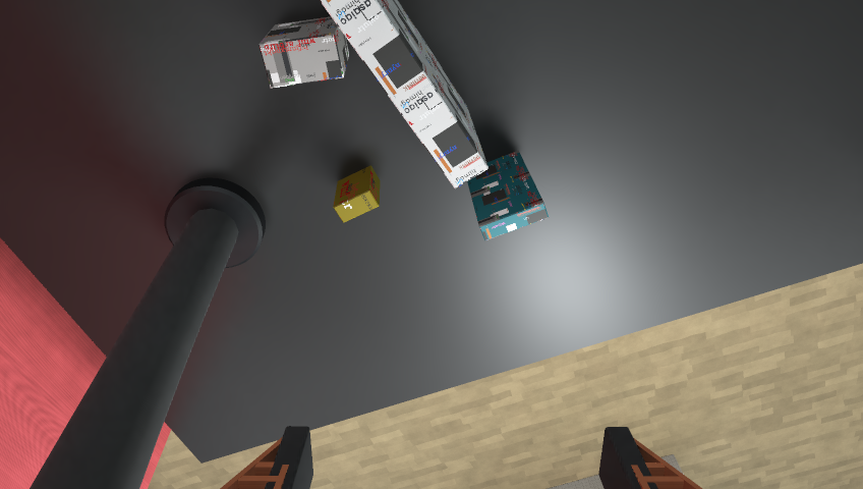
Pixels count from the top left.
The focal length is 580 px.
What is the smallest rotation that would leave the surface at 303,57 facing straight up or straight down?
0 degrees
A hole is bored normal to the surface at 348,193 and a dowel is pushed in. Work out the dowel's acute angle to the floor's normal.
90 degrees
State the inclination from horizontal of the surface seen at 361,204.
0 degrees
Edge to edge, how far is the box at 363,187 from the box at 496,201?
8.1 centimeters
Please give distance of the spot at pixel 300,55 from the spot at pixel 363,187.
12.9 centimeters
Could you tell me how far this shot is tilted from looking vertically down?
32 degrees
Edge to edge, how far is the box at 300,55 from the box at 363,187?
10.2 centimeters
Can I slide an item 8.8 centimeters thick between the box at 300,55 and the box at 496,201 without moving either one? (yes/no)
yes
